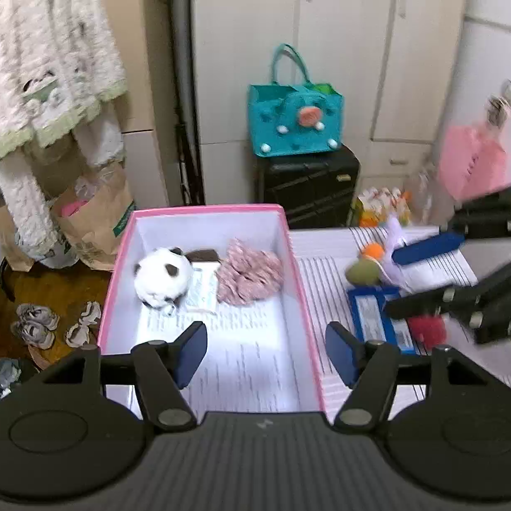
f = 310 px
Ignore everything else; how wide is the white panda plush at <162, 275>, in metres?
Looks like 0.080 metres.

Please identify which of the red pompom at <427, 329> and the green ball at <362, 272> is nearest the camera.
The red pompom, it seems.

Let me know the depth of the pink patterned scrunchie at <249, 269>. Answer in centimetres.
It's 40.6 centimetres away.

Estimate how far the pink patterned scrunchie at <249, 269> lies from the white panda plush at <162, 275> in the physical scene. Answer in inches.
That's roughly 4.5 inches.

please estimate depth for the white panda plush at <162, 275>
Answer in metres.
It's about 0.354 metres away.

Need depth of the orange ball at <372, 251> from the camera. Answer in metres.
The orange ball at <372, 251> sits about 0.452 metres away.

